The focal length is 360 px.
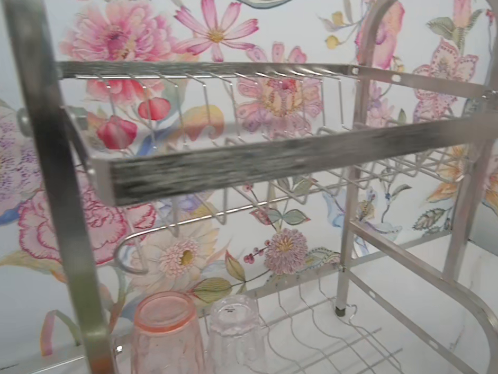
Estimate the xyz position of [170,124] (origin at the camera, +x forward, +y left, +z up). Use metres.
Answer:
(0.498, 0.099, 0.076)

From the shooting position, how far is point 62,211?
0.512 feet

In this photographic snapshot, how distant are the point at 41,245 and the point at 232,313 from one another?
0.878 feet

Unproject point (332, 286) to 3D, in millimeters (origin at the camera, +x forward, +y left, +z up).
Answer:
(590, -144, -161)

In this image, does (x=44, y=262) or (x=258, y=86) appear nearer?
(x=44, y=262)

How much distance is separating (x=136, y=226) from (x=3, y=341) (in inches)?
7.93

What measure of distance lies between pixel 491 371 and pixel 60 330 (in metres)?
0.520

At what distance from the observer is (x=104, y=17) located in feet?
1.423

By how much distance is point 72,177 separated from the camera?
0.153 metres

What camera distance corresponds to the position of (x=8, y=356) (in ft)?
1.605

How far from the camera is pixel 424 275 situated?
361mm

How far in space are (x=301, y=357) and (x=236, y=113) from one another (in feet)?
1.074

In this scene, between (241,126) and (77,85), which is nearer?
(77,85)

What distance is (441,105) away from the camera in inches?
27.08

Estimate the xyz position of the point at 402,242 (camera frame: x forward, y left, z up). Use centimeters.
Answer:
(76.9, -35.3, -11.8)

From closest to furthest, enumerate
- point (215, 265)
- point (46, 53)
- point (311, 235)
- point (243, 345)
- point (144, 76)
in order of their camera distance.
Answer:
point (46, 53) < point (144, 76) < point (243, 345) < point (215, 265) < point (311, 235)

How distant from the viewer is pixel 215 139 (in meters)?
0.529

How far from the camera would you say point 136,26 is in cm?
44.8

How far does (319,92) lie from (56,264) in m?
0.433

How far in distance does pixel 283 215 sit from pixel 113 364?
451 mm

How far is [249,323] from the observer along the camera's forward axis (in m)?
0.348

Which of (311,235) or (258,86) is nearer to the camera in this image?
(258,86)

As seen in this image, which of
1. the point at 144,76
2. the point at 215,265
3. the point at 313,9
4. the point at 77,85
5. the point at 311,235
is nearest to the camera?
the point at 144,76
